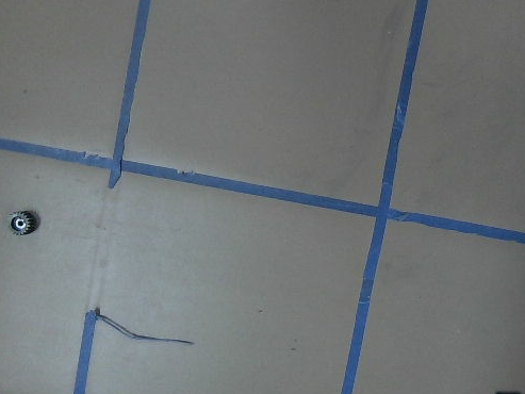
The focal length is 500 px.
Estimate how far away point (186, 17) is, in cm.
44.5
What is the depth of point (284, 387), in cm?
46.6
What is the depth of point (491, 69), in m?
0.447
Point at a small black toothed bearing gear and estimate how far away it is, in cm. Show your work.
Location: (22, 222)
Edge pixels: (10, 223), (37, 223)
Size in pixels = 37 - 10 = 27 px
True size ≈ 2.4 cm
Depth = focal length × true size / size in pixels = 500 × 2.4 / 27 = 44.4 cm
